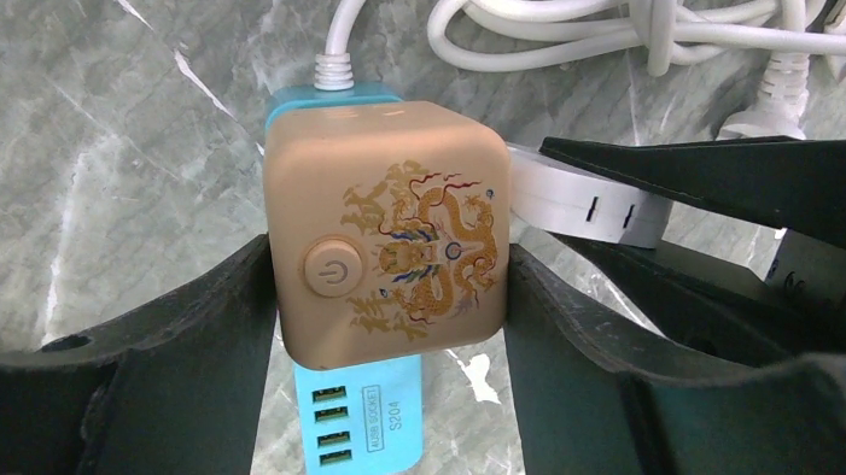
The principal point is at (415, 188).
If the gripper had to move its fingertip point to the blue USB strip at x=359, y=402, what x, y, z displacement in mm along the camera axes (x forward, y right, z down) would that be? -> (54, -16, 66)
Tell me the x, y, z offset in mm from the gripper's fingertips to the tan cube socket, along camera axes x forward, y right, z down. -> (-35, 0, -21)
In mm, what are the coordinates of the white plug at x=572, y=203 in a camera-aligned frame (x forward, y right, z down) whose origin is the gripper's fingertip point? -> (-14, 47, -14)
